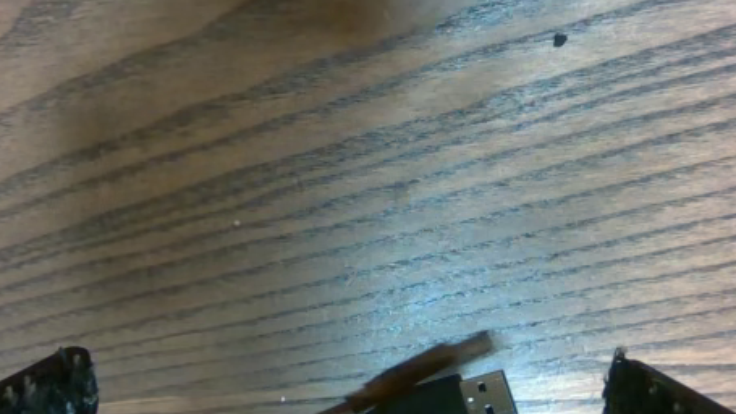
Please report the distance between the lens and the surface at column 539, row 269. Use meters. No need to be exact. Approximately 0.14 m
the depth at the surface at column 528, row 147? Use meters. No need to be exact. Approximately 0.12 m
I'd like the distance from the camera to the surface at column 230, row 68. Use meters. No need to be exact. Approximately 0.12 m
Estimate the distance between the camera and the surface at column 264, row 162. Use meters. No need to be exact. Approximately 0.13 m
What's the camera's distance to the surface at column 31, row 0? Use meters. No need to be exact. Approximately 0.11 m
